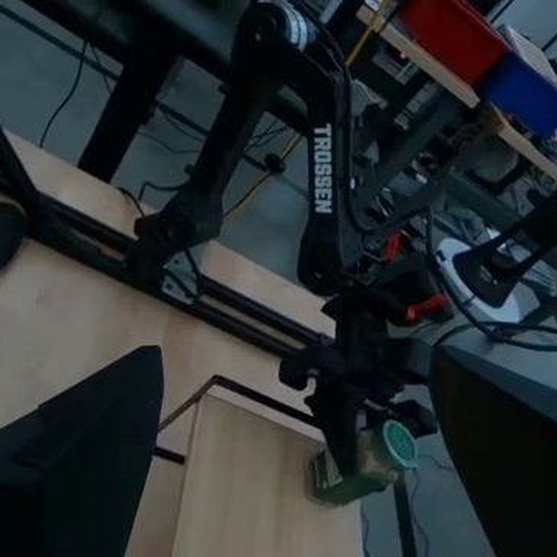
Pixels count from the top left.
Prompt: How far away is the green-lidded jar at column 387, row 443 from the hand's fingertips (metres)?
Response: 0.38m.

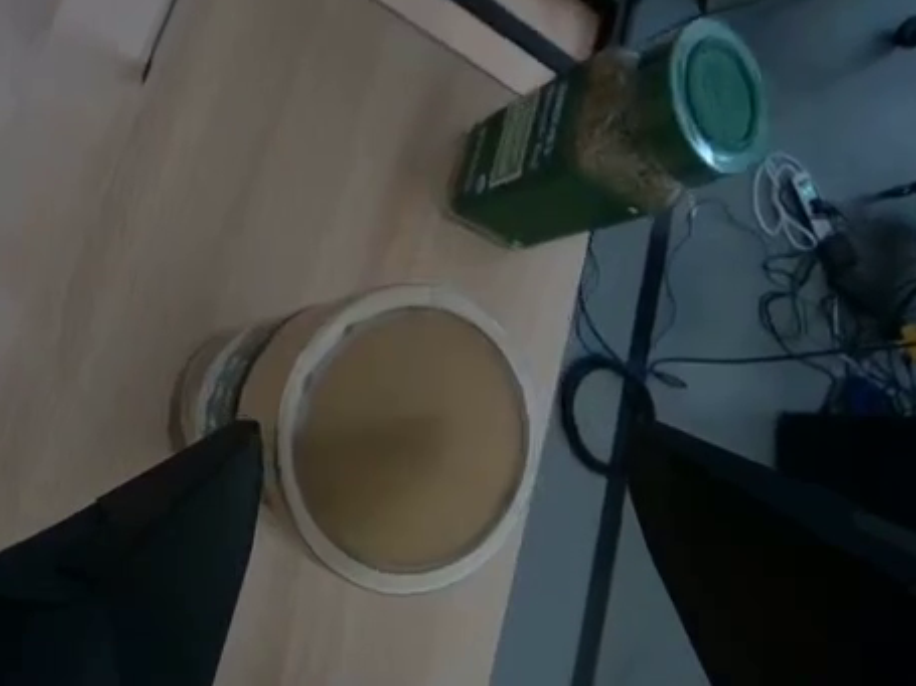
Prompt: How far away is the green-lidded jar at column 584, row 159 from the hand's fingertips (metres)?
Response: 0.12m.

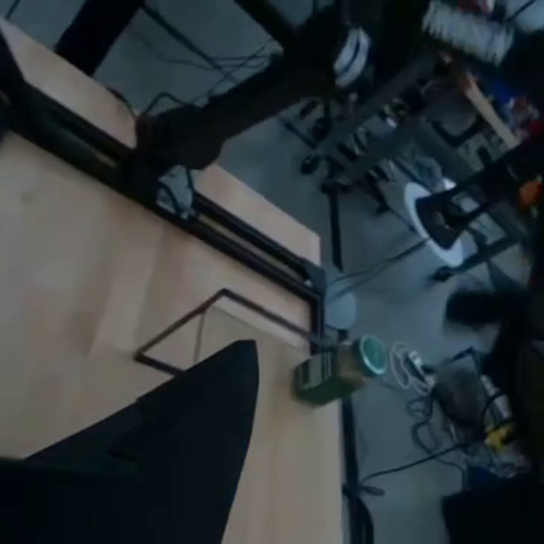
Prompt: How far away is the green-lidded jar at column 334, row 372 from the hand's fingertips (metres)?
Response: 0.41m.

